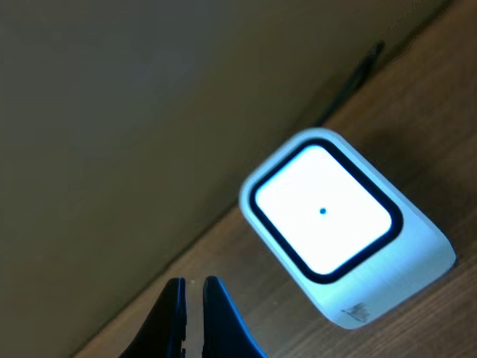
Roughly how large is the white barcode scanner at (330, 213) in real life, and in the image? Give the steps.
Physical span ≈ 13.8 cm
Edges: (275, 151), (405, 299)
Span in the image = √((405 − 275)² + (299 − 151)²) = 197 px
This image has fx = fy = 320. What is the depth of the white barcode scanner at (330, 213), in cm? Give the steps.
Depth = focal length × physical span / span in the image = 320 × 13.8 / 197 = 22.4 cm
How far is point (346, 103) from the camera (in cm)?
31.9
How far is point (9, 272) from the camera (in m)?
0.291
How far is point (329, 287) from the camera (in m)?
0.213
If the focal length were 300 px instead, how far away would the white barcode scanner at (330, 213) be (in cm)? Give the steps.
Depth = focal length × physical span / span in the image = 300 × 13.8 / 197 = 21.0 cm
